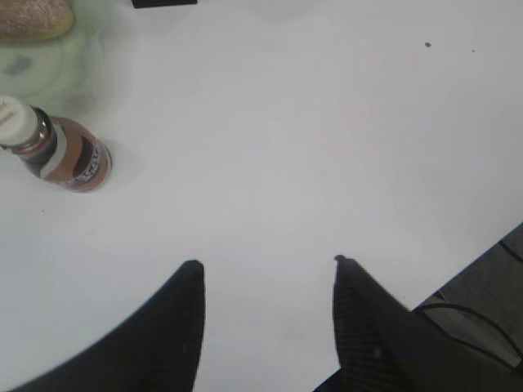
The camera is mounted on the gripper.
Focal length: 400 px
am i left of the coffee
No.

How much reach is still needed along the approach axis to get level with the coffee, in centimetres? A rough figure will do.
I'd say 20 centimetres.

